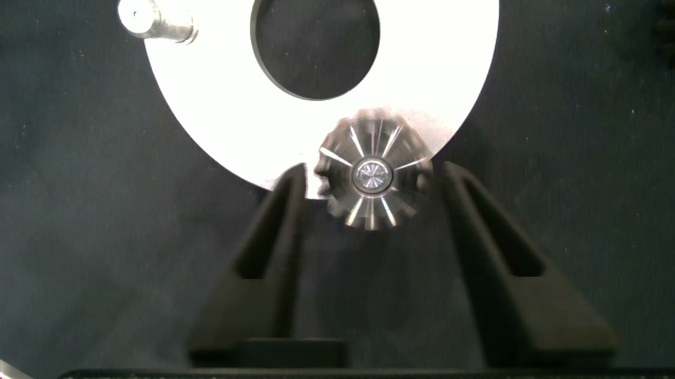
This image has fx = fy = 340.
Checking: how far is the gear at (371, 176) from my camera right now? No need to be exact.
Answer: 11 cm
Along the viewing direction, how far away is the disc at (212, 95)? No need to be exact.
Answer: 14 cm
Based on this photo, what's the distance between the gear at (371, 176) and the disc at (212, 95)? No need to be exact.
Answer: 8 cm
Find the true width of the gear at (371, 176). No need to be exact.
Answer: 4 cm
